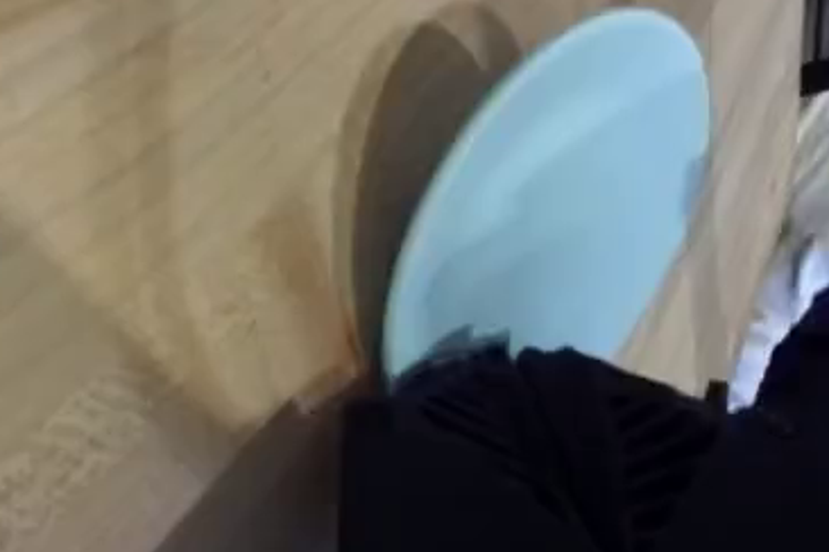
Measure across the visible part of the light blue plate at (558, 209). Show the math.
True span ≈ 7.8 cm
Opposite edges: (495, 335), (656, 13)
Span in pixels = √((656 - 495)² + (335 - 13)²) = 360 px
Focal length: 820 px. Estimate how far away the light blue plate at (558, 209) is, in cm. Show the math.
Distance from the camera = focal length × true span / span in pixels = 820 × 7.8 / 360 = 17.8 cm
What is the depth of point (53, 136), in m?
0.11
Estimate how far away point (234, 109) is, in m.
0.13
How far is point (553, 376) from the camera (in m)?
0.17
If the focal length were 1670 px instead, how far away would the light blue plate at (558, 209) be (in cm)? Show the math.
Distance from the camera = focal length × true span / span in pixels = 1670 × 7.8 / 360 = 36.2 cm
